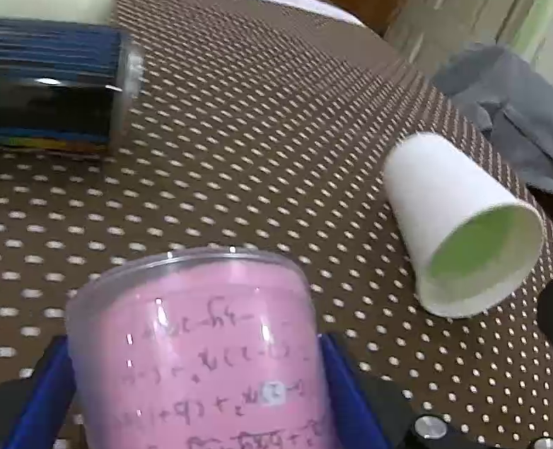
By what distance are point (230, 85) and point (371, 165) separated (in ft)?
0.387

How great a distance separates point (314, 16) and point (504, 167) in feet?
1.088

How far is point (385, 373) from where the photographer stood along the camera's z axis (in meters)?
0.177

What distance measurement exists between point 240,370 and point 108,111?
0.417 ft

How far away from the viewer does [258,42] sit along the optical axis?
40.2cm

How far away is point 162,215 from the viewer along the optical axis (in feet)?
0.634

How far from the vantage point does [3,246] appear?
14.8cm

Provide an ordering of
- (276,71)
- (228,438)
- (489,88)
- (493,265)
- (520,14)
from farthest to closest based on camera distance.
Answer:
(520,14) > (489,88) > (276,71) > (493,265) > (228,438)

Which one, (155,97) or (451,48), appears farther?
(451,48)

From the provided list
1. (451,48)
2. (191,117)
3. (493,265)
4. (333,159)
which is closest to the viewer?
(493,265)

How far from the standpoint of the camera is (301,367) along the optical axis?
0.093 metres

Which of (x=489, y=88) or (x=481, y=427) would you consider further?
(x=489, y=88)

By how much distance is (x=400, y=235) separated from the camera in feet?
0.835

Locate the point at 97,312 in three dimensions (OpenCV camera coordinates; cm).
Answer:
(-3.9, 1.9, 8.8)

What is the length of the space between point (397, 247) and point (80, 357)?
19.3 centimetres

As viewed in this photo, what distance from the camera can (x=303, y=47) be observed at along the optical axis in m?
0.430

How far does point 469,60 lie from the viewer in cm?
72.6

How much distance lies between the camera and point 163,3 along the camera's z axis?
0.409m

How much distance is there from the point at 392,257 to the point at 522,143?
0.558 m

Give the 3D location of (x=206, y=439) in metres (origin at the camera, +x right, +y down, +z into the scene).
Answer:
(-0.012, 0.042, 0.077)

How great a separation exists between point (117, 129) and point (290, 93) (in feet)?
0.620

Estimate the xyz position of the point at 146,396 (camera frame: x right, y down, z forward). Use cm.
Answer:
(-2.5, 3.5, 8.0)

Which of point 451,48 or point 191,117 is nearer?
point 191,117
